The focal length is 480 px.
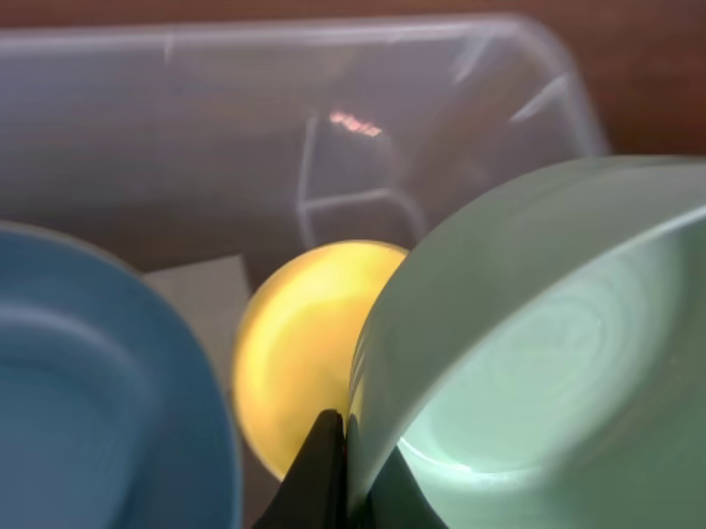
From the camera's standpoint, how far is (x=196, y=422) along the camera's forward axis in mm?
195

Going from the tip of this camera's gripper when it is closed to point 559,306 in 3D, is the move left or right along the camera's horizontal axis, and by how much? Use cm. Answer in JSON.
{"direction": "right", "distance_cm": 4.9}

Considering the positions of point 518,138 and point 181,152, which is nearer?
point 518,138

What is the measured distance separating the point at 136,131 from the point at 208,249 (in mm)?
85

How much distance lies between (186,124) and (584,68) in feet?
1.062

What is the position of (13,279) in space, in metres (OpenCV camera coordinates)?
(-0.139, 0.006, 0.195)

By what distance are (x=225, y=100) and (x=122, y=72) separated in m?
0.063

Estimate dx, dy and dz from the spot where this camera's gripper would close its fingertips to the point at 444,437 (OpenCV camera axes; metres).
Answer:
(0.025, 0.012, 0.031)

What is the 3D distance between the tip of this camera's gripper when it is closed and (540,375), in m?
0.056

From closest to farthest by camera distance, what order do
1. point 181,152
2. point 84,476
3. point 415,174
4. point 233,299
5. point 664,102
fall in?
point 84,476 < point 233,299 < point 181,152 < point 415,174 < point 664,102

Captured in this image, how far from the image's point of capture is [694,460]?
12.4cm

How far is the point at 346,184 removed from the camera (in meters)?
0.306

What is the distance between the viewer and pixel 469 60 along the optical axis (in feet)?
0.641

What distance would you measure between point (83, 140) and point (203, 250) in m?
0.095

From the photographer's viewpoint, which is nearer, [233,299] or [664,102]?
[233,299]

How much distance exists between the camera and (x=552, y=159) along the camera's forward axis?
20.5 centimetres

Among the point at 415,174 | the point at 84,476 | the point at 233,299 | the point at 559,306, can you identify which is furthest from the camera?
the point at 415,174

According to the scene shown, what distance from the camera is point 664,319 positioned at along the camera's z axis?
0.394 feet

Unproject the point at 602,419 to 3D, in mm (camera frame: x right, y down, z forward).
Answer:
(69, 43, 132)

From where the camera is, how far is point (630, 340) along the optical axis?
121 mm

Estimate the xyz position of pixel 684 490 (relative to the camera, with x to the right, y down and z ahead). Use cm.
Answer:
(8.8, 6.0, 12.4)

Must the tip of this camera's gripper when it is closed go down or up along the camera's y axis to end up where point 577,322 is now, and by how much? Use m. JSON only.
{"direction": "up", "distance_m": 0.020}

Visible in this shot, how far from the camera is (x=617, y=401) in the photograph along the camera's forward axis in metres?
0.130

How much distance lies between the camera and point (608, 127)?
38.3cm

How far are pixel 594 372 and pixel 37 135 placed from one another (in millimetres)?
299

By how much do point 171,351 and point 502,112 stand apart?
18.1 centimetres

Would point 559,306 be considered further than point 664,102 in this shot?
No
